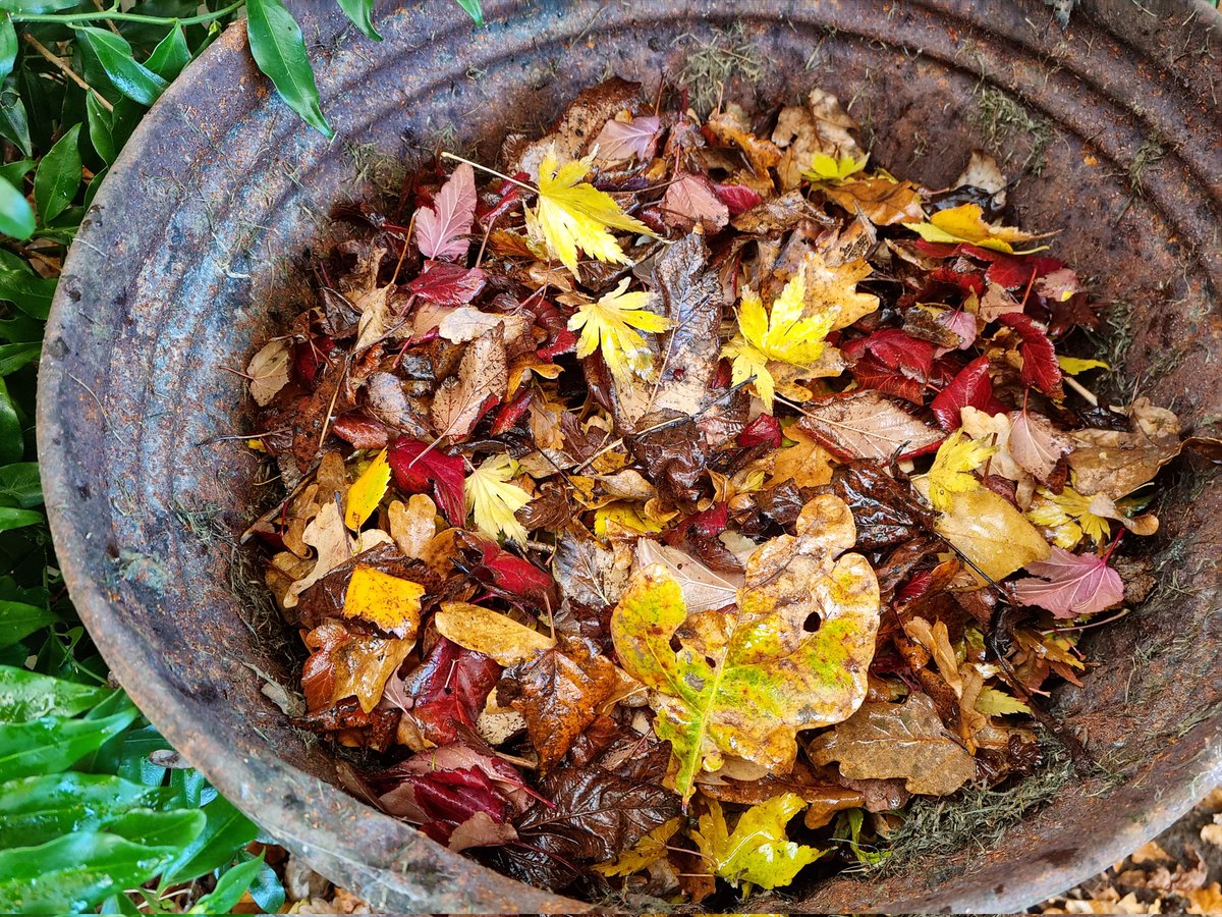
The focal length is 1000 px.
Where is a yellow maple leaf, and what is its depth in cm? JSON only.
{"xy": [776, 336], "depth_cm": 50.2}
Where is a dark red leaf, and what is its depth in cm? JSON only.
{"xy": [445, 691], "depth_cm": 46.2}
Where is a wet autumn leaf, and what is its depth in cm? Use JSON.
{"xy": [756, 647], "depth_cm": 44.2}
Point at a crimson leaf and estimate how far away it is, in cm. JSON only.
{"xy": [1070, 585], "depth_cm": 48.8}
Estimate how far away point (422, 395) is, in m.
0.502
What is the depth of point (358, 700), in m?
0.453
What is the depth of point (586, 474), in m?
0.497
